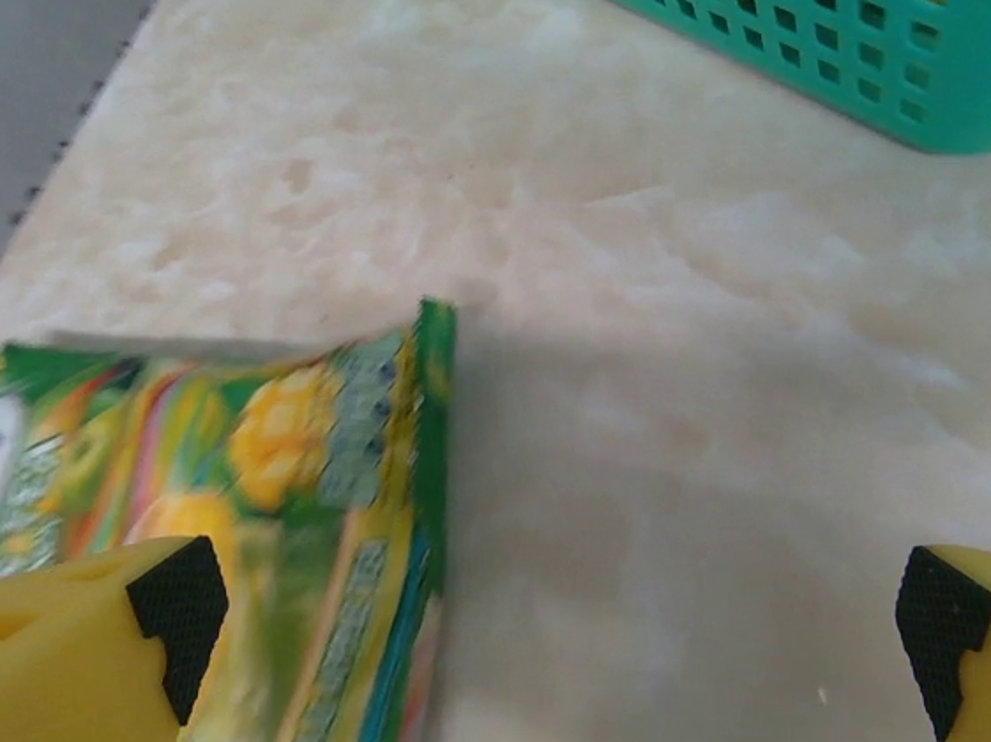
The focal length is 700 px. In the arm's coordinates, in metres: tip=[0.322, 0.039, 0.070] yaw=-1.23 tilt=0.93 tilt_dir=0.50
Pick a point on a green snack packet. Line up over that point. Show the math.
Green snack packet: at (248, 477)
Spot straight below the gripper: (618, 610)
Gap right in the picture ≈ -0.074 m
Gap up in the picture ≈ 0.024 m
Picture right, in the arm's axes = (cos(yaw), sin(yaw)) = (cos(-1.23), sin(-1.23)) = (0.334, -0.942)
Picture up, in the arm's axes = (-sin(yaw), cos(yaw)) = (0.942, 0.334)
Move = gap right × picture right + gap up × picture up = -0.074 × (0.334, -0.942) + 0.024 × (0.942, 0.334) = (-0.002, 0.078) m
Goal = tip + move = (0.322, 0.039) + (-0.002, 0.078) = (0.320, 0.117) m
Distance to move = √((-0.002)² + 0.078²) = 0.078 m
Already lined up (within 0.02 m)? 0.078 ≥ 0.02, so no
